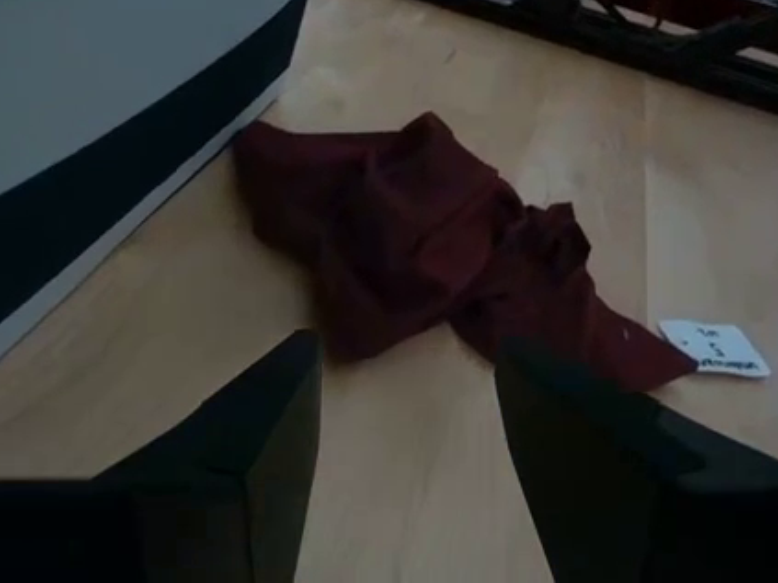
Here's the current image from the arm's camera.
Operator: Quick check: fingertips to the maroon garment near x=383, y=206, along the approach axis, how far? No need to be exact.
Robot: Around 18 centimetres to go.
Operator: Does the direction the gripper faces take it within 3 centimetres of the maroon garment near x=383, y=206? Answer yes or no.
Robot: yes
